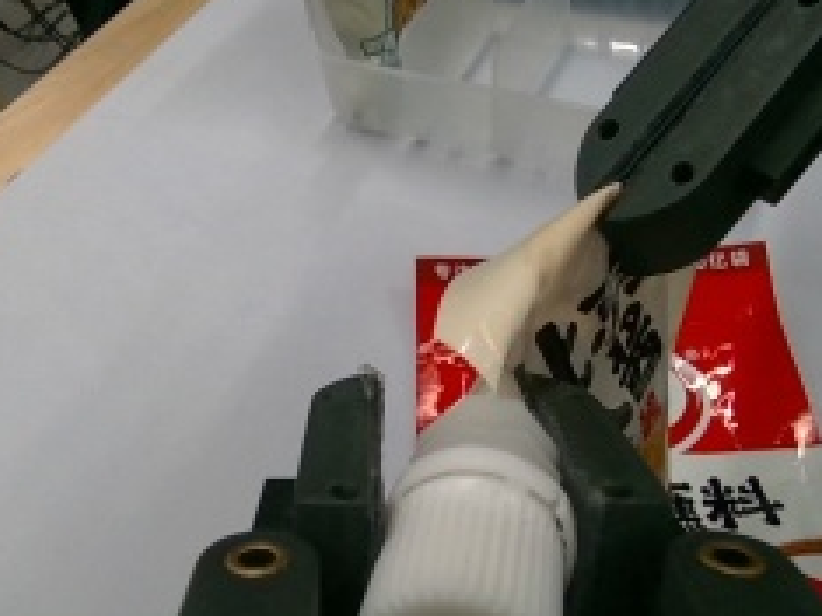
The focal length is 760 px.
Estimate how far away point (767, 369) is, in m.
0.317
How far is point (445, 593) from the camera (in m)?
0.069
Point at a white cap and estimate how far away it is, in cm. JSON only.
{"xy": [463, 603], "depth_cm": 6.9}
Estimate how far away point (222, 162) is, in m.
0.441
